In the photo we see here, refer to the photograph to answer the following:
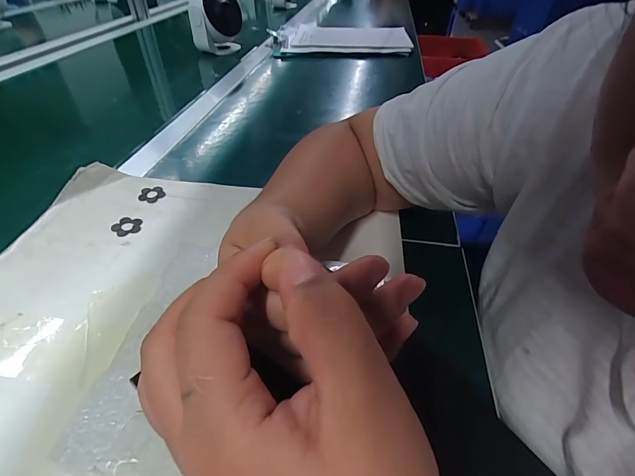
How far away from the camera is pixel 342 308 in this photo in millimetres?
98

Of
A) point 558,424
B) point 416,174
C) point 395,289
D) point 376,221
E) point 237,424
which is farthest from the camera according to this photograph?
point 376,221

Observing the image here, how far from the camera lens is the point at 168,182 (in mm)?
394

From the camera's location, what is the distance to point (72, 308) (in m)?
0.266

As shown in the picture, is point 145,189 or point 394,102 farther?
point 145,189

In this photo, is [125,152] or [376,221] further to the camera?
[125,152]

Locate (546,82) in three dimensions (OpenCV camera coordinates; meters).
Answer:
(0.131, -0.089, 0.200)

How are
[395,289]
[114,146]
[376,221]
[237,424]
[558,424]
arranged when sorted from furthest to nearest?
[114,146]
[376,221]
[558,424]
[395,289]
[237,424]

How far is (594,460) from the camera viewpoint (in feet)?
0.599

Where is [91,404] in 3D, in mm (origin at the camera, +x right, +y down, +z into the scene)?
(-112, 83, 175)

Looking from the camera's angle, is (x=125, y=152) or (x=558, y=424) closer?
(x=558, y=424)

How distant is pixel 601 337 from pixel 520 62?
0.166m

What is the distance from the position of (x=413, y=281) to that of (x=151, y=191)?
12.84 inches

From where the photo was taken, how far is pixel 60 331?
0.252 m

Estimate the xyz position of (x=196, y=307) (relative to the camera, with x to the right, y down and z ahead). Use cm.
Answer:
(-3.6, 2.0, 10.4)

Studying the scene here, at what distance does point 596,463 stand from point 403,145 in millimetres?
223

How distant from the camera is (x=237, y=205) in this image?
1.208 feet

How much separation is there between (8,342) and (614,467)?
37.1cm

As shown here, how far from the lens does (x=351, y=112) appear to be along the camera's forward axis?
57.6 cm

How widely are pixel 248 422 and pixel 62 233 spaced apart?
1.062 feet

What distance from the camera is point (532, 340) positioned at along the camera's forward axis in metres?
0.213

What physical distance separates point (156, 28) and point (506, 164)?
49.31 inches

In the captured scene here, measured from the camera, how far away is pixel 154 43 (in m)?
1.156
